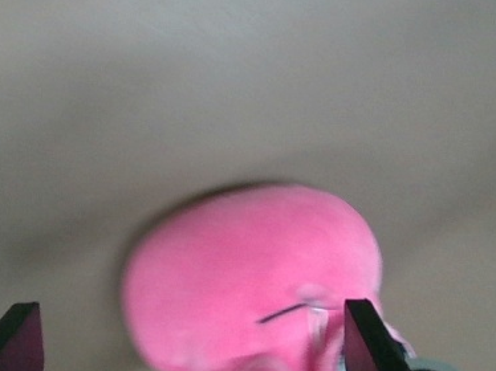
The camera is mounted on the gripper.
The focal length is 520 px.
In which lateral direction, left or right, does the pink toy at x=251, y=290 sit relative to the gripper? right
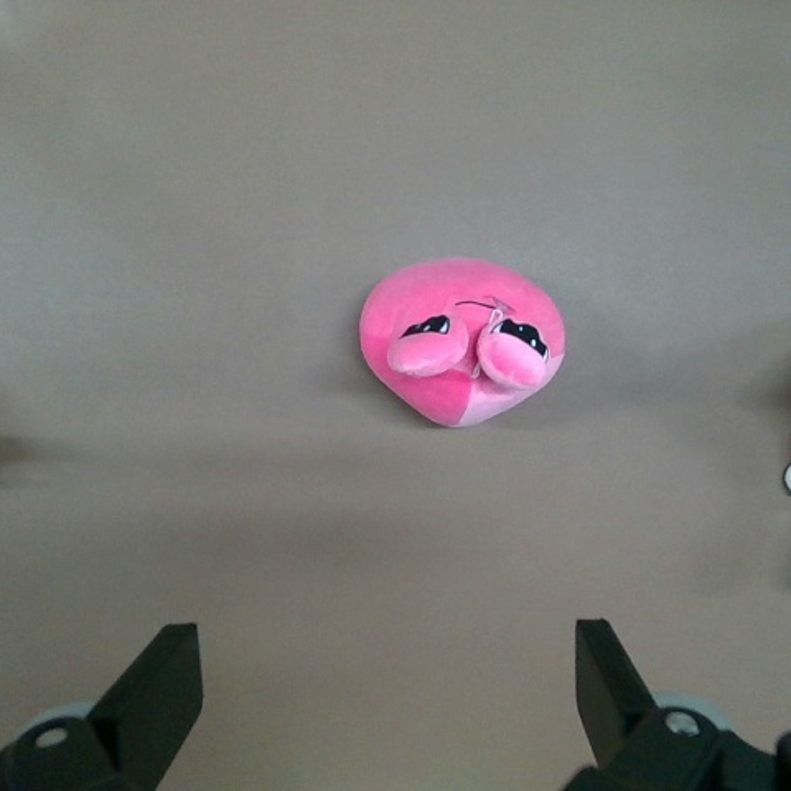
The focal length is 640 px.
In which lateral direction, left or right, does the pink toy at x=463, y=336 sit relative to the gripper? right
